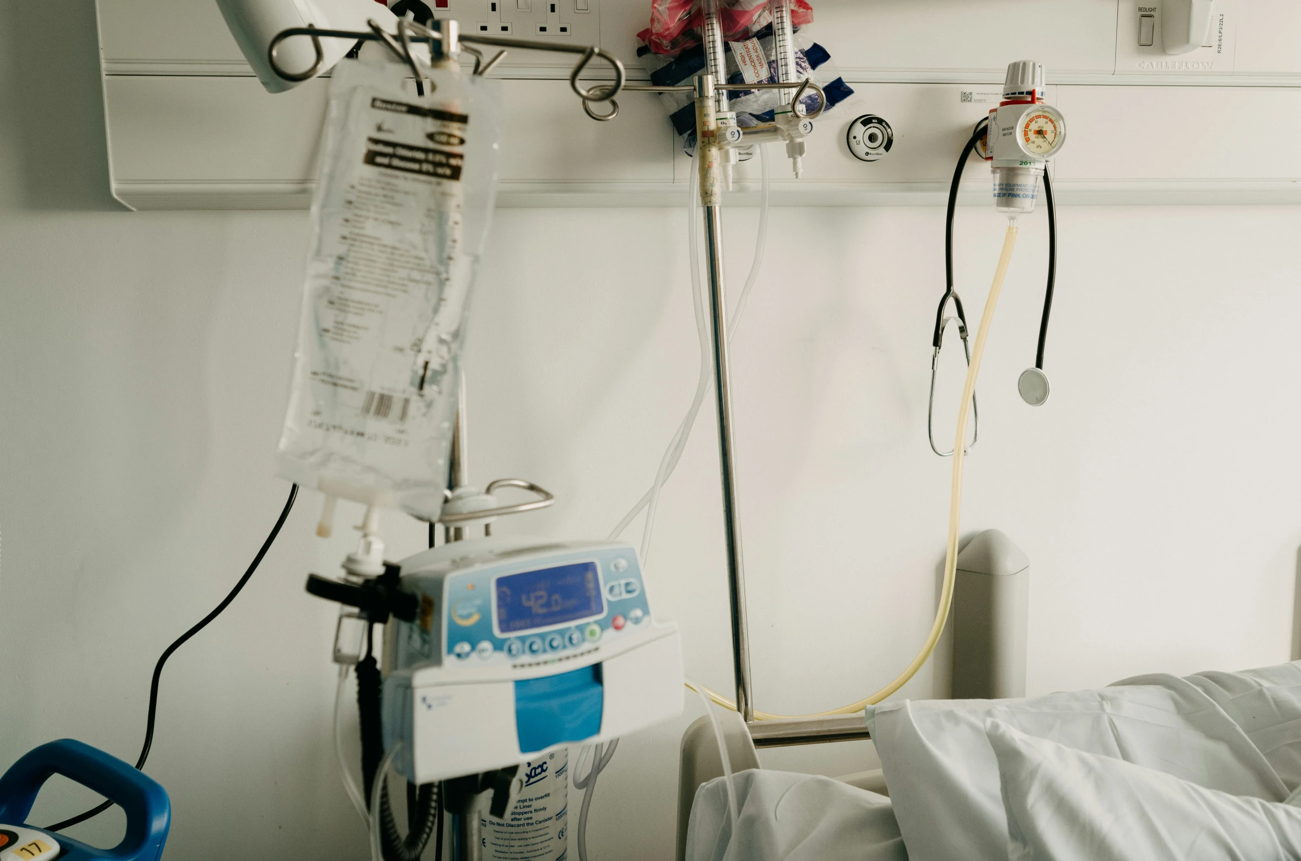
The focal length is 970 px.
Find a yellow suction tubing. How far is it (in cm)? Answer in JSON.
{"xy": [951, 511], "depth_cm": 109.2}
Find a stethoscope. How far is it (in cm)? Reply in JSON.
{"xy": [1028, 378], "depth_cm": 102.5}
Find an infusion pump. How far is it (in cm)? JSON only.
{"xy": [522, 654], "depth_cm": 62.0}
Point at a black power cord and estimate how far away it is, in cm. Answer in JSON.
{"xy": [178, 645], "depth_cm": 100.0}
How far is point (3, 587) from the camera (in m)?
0.99
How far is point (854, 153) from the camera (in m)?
0.98
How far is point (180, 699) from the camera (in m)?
1.02
